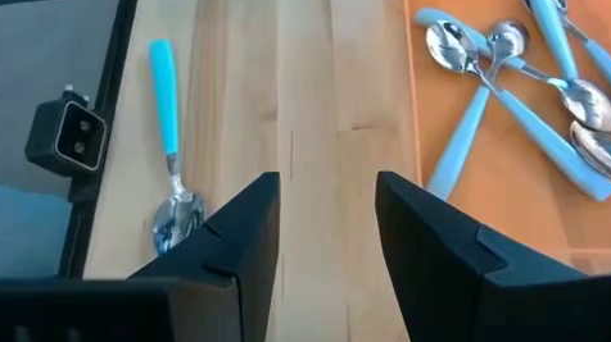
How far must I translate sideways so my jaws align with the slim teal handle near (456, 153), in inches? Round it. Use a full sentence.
To line the gripper up with the slim teal handle near (456, 153), it needs to move 4 inches to the right.

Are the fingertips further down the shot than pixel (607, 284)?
No.

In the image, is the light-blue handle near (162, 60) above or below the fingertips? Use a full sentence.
The light-blue handle near (162, 60) appears above the fingertips in the image.

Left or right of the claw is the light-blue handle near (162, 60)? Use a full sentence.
Relative to the end effector, the light-blue handle near (162, 60) falls on the left.

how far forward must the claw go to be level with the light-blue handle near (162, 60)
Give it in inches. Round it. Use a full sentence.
For the fingertips to be even with the light-blue handle near (162, 60), the arm must advance 10 inches.

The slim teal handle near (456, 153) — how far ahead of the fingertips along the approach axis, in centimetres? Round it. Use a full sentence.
For the fingertips to be even with the slim teal handle near (456, 153), the arm must advance 15 centimetres.

